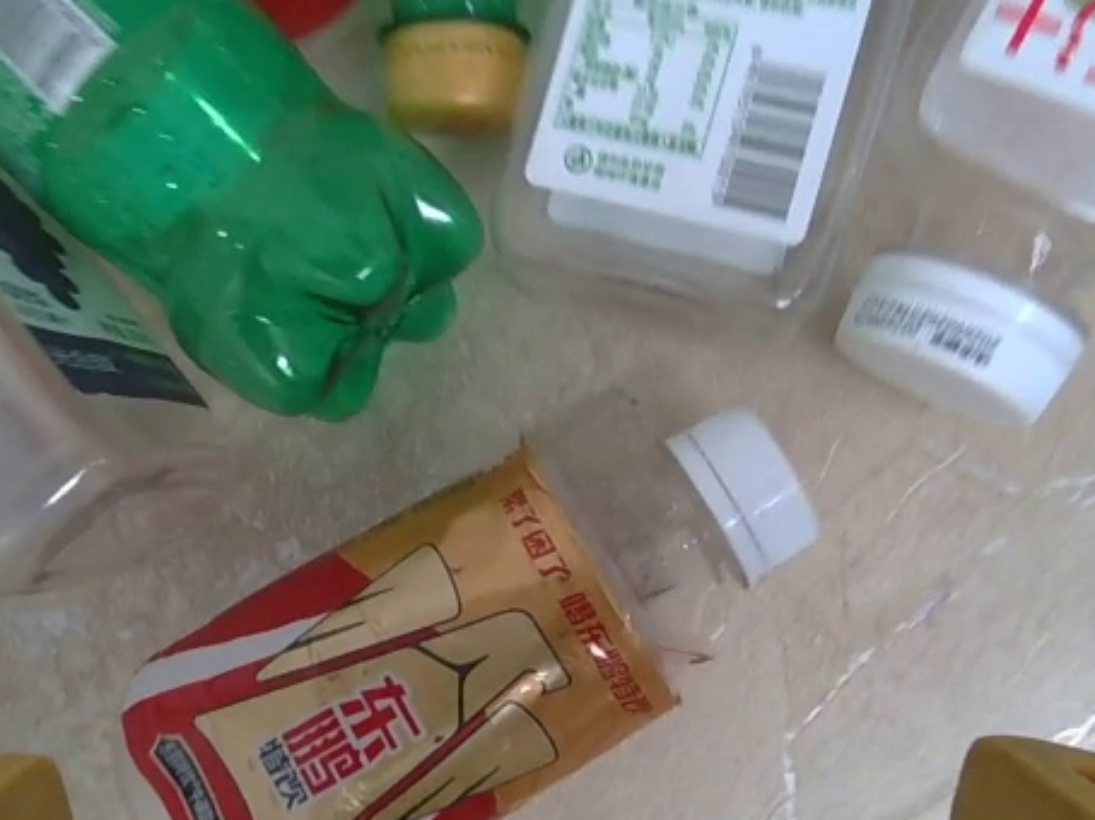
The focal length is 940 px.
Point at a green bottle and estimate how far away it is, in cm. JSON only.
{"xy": [297, 232], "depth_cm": 16.4}
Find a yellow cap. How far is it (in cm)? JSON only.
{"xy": [452, 73], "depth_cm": 18.7}
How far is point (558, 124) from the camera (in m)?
0.173
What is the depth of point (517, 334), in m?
0.214
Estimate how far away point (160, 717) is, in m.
0.163
